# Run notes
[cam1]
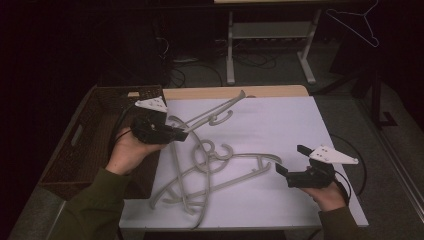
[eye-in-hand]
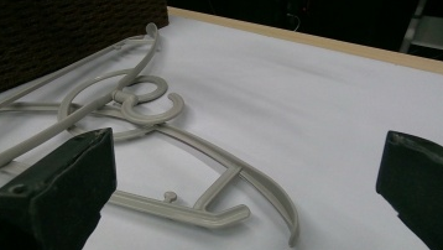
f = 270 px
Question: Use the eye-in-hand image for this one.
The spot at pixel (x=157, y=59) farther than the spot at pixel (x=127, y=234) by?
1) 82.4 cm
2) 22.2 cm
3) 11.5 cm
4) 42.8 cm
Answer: 2)

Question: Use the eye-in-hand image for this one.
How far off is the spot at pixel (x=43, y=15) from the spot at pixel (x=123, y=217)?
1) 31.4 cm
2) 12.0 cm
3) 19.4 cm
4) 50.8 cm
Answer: 1)

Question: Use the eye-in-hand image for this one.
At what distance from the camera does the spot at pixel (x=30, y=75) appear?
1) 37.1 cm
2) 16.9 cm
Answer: 1)

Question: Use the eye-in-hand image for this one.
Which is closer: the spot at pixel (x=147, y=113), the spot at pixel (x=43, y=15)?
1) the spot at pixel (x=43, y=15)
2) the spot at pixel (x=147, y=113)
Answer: 2)

